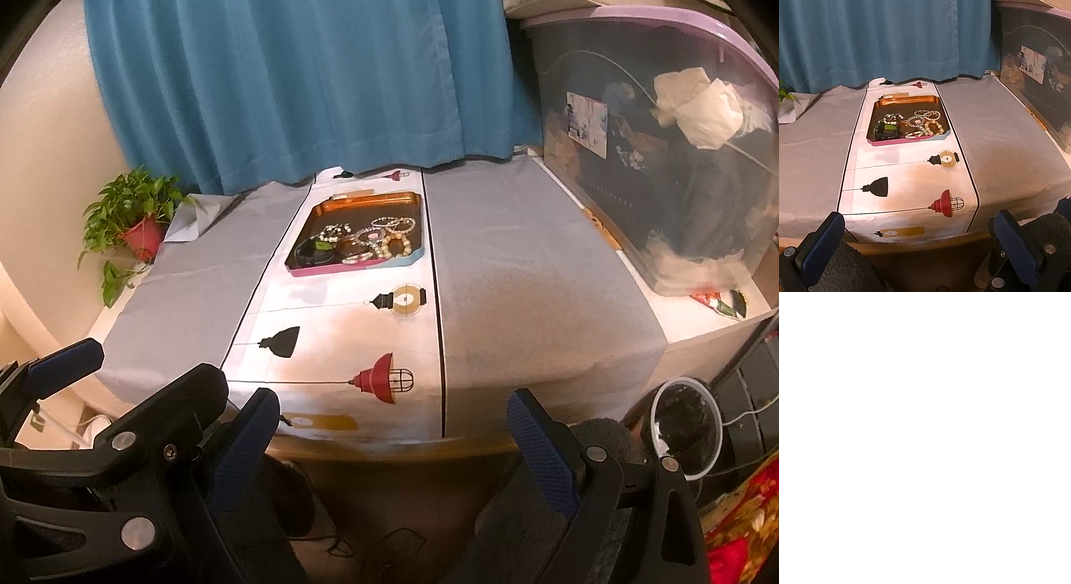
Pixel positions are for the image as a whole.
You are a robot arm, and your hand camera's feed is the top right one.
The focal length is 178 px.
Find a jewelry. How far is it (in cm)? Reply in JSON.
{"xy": [917, 125], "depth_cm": 55.6}
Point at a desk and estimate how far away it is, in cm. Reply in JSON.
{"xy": [1001, 144], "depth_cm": 49.0}
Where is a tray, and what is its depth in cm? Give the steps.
Location: (906, 101)
Opposite edges: (869, 123), (945, 116)
Size in pixels = sqrt((945 - 869)^2 + (123 - 116)^2) = 76 px
Real size: about 26.1 cm
Depth = focal length * real size / size in pixels = 178 * 26.1 / 76 = 61.1 cm
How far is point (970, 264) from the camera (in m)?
0.717
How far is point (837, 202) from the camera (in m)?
0.389
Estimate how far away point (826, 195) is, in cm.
40.4
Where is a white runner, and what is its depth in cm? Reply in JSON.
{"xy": [903, 184], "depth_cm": 41.8}
